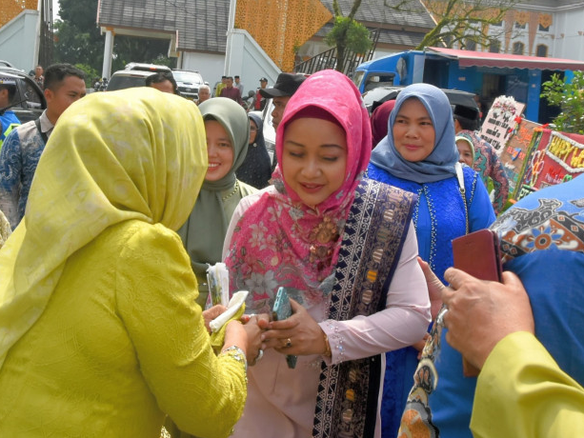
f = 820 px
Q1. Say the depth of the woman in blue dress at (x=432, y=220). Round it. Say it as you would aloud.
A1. One hundred ninety-nine centimetres

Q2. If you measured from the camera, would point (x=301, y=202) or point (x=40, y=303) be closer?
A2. Point (x=40, y=303)

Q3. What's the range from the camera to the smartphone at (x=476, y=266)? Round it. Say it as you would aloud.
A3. Ninety-five centimetres

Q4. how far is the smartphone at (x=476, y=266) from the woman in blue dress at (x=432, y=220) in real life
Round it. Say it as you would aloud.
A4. One hundred six centimetres

